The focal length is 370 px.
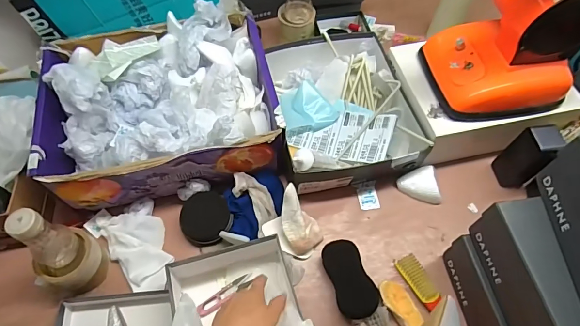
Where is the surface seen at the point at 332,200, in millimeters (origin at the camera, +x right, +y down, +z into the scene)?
(80, 73, 703)

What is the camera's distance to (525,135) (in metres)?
0.65

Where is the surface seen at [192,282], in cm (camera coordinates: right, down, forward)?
(-16.3, 20.0, 60.3)

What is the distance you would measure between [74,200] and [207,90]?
0.30 meters

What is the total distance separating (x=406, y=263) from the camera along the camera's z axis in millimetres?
621

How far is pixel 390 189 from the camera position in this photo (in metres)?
0.70

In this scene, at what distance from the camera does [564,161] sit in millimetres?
459

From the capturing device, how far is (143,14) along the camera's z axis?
0.71 m

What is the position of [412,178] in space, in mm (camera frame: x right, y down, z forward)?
(228, 29, 697)

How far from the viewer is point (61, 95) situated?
23.63 inches

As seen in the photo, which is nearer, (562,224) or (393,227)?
(562,224)

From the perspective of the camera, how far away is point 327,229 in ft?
2.20

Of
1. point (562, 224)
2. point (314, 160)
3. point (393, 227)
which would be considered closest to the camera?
point (562, 224)

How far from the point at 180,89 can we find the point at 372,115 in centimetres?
36.4

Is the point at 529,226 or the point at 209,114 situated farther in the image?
the point at 209,114

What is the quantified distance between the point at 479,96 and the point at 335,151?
10.42 inches

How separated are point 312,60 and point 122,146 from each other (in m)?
0.43

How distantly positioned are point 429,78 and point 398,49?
90 mm

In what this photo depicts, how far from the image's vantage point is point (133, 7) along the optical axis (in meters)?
0.69

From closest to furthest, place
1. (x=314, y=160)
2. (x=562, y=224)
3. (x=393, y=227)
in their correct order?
(x=562, y=224) → (x=314, y=160) → (x=393, y=227)

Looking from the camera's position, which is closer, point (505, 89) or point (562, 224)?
point (562, 224)

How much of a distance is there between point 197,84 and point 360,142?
1.063ft

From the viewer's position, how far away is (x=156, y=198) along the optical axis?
67.5 centimetres
